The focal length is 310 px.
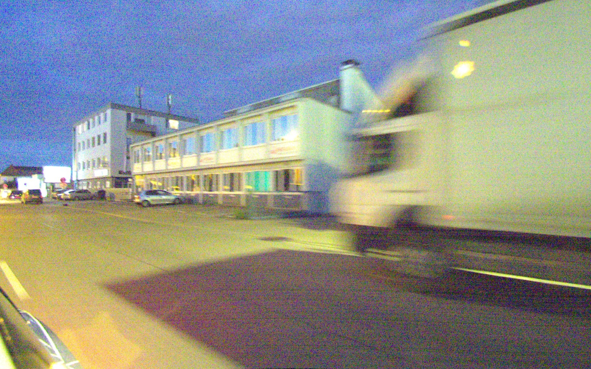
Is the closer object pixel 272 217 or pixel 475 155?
pixel 475 155

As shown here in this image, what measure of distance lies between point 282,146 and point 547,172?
55.8 feet

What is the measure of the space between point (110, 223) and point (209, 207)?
932 centimetres

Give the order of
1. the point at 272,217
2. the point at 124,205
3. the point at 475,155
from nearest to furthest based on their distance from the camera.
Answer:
the point at 475,155 → the point at 272,217 → the point at 124,205

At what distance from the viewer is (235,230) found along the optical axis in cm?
1333

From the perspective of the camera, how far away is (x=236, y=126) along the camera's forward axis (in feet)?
75.5

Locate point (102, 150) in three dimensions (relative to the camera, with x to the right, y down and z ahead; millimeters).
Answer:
(-27465, -4609, 44693)

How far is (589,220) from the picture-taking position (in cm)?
327

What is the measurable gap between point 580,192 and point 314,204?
1609cm

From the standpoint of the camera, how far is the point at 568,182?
3.40 m

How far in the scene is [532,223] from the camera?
3.58 metres

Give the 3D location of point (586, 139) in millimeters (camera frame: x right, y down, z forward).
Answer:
(3193, -464, 3322)

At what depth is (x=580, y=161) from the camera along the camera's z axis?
11.0 ft

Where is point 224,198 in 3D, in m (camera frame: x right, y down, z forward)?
(-5.30, 1.20, 24.70)

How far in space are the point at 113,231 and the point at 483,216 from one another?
1385 centimetres

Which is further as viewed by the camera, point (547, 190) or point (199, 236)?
point (199, 236)

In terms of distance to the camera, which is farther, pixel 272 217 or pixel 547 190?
pixel 272 217

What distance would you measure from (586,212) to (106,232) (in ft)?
47.9

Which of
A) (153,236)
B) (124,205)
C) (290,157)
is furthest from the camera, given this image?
(124,205)

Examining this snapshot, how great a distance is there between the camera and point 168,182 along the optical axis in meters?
31.3

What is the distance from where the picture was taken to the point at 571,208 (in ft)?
11.0

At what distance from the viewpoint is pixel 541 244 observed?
3.64 meters

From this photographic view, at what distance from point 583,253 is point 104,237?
12.9 metres
